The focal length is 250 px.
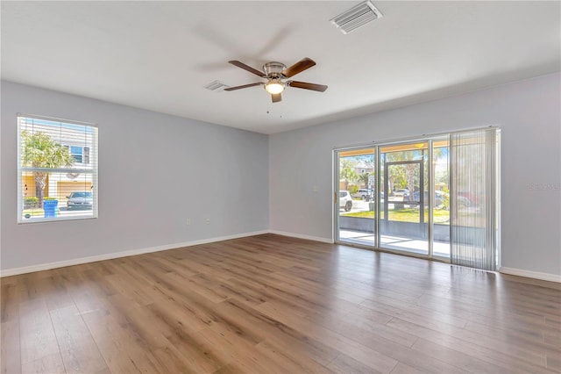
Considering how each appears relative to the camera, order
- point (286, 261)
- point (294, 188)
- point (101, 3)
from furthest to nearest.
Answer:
point (294, 188)
point (286, 261)
point (101, 3)

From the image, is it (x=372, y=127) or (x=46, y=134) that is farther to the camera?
(x=372, y=127)

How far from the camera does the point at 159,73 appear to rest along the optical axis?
3.36m

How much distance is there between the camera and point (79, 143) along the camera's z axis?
435 cm

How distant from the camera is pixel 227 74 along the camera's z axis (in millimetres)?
3395

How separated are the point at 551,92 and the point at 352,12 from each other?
3.33 metres

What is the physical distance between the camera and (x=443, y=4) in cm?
212

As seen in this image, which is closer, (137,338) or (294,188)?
(137,338)

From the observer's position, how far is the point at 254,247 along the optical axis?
551 cm

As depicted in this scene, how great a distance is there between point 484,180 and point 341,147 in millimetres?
2686

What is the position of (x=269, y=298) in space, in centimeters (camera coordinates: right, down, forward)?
(-13, 129, 294)

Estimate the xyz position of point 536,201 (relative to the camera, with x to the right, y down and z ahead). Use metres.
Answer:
(3.60, 0.20, 3.57)

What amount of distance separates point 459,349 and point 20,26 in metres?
4.80

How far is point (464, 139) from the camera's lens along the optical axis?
4145mm

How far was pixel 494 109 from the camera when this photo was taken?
3.89m

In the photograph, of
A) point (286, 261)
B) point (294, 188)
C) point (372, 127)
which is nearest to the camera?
point (286, 261)

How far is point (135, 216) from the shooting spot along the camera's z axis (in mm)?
4887

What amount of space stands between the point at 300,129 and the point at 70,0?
5.05 meters

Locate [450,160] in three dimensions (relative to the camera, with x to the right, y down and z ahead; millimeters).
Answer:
(2862, -451, 4289)

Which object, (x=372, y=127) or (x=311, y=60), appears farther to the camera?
(x=372, y=127)

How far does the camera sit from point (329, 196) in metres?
6.02

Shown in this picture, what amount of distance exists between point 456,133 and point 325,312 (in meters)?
3.65

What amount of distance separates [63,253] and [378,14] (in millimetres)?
5417
